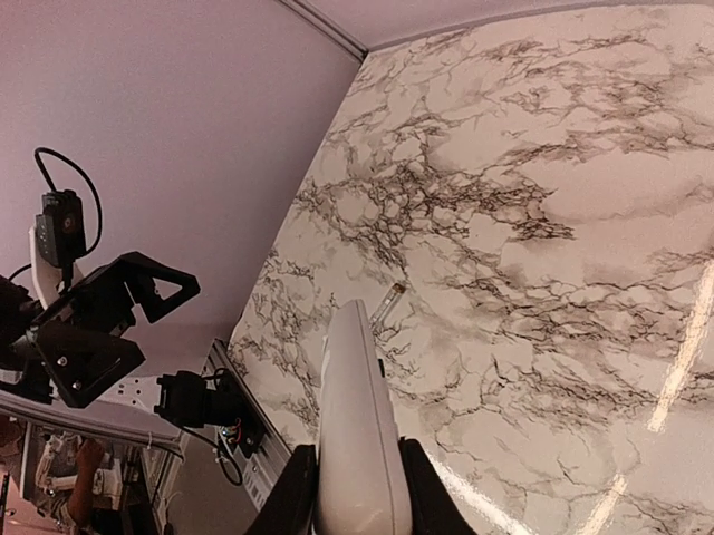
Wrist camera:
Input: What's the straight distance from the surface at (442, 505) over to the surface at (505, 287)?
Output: about 12.5 in
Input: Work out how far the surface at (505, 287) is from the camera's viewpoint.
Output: about 13.8 in
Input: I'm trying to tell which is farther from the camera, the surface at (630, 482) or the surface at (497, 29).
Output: the surface at (497, 29)
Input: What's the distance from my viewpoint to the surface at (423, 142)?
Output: about 20.2 in
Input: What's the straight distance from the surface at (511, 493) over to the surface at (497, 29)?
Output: about 23.1 in
